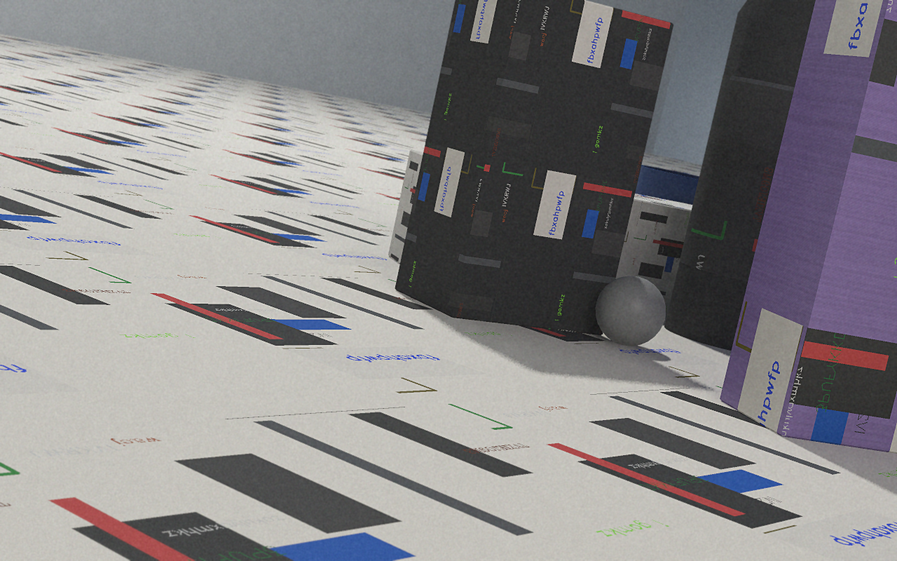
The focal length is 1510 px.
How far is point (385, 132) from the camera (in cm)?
273.8
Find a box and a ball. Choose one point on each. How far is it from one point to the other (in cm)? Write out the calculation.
Box: at (532, 160), depth ≈ 75.2 cm
Ball: at (630, 311), depth ≈ 76.1 cm
Difference in the image plane ≈ 9.0 cm
Depth difference = 76.1 - 75.2 = 0.9 cm
Straight-line distance = √(difference in the image plane² + depth difference²) = √(9.0² + 0.9²) = 9.0 cm
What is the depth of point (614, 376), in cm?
68.0
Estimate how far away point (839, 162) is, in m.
0.614
